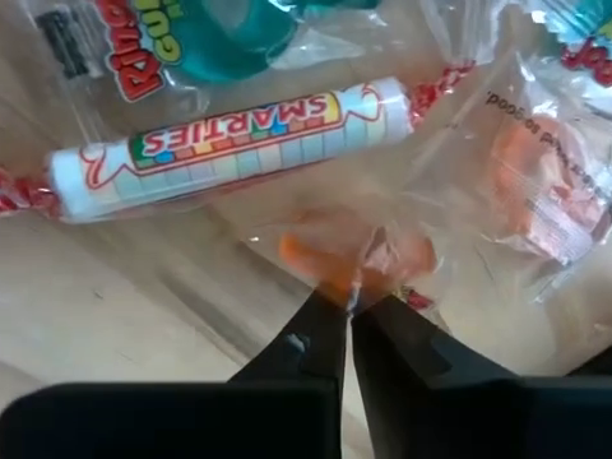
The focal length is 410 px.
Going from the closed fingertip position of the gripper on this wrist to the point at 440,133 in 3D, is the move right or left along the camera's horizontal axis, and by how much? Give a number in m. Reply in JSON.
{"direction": "right", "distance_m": 0.018}

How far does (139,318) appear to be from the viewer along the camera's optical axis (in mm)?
103

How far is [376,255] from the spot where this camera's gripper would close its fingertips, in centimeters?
1.4

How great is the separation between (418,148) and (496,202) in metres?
0.027

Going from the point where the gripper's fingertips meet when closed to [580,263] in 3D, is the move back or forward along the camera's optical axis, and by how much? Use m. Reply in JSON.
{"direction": "forward", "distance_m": 0.026}

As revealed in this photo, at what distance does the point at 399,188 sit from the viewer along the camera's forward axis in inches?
3.98

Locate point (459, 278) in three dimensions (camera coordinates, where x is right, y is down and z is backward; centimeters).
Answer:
(4.6, 1.5, -12.3)

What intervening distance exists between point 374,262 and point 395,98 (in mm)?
41

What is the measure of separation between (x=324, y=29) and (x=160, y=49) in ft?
0.096

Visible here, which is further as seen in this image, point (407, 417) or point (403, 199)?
point (403, 199)

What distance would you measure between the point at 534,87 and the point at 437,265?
0.168 ft

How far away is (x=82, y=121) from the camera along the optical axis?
0.077m

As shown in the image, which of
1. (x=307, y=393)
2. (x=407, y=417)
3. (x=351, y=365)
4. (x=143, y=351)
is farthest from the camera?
(x=351, y=365)

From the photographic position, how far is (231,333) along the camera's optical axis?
0.113 meters

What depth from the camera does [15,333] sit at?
97 mm

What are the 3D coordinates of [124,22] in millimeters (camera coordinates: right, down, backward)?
(-28, -32, -65)

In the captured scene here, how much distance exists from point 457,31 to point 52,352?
0.385 ft

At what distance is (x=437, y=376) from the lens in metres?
0.059

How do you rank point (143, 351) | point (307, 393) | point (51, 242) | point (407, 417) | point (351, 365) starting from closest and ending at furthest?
point (307, 393) → point (407, 417) → point (51, 242) → point (143, 351) → point (351, 365)

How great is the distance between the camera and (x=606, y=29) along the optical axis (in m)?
0.080

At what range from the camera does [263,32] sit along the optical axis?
7.0 cm

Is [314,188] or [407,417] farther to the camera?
[314,188]

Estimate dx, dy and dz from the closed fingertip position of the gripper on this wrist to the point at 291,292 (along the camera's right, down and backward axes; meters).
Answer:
(-0.017, -0.001, -0.001)

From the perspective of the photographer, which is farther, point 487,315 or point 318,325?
point 487,315

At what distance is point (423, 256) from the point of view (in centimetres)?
11.2

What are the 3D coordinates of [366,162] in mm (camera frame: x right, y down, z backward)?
(14, -15, -95)
